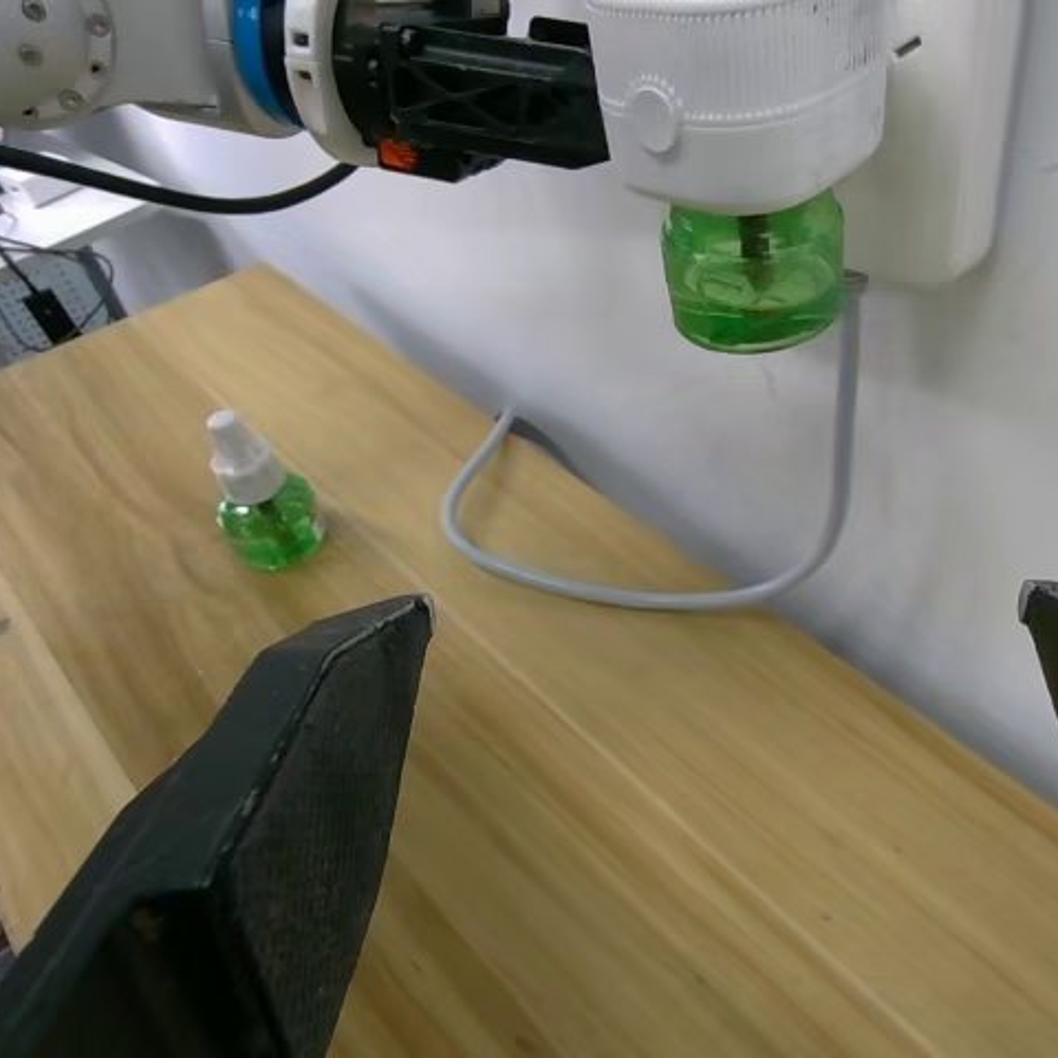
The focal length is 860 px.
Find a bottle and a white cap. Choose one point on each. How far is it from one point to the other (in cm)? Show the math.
Bottle: pixel (267, 516), depth ≈ 39.0 cm
White cap: pixel (247, 472), depth ≈ 37.6 cm
Difference across the image ≈ 1.9 cm
Depth difference = 39.0 − 37.6 = 1.4 cm
Straight-line distance = √(difference across the image² + depth difference²) = √(1.9² + 1.4²) = 2.4 cm
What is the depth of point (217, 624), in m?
0.388
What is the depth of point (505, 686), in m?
0.360
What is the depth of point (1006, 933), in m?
0.295
